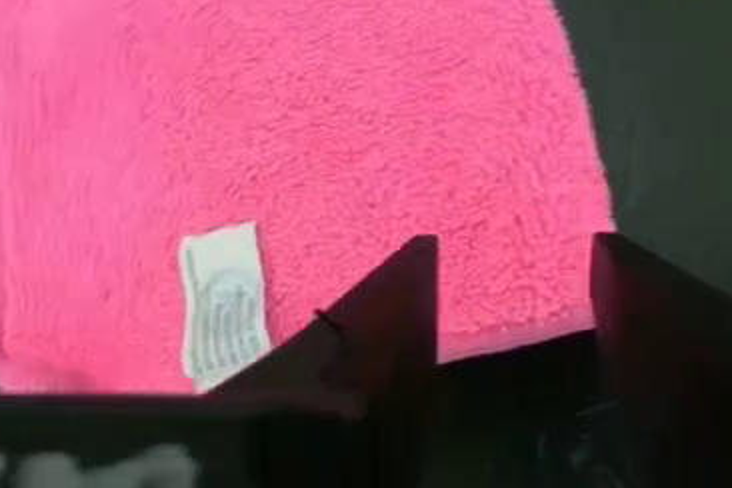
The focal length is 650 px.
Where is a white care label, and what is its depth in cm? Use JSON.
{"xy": [223, 283], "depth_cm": 15.0}
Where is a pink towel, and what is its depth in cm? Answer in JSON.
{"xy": [263, 45], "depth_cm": 16.2}
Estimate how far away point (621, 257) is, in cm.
9.4
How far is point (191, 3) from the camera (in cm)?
16.7
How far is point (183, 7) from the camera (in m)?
0.167
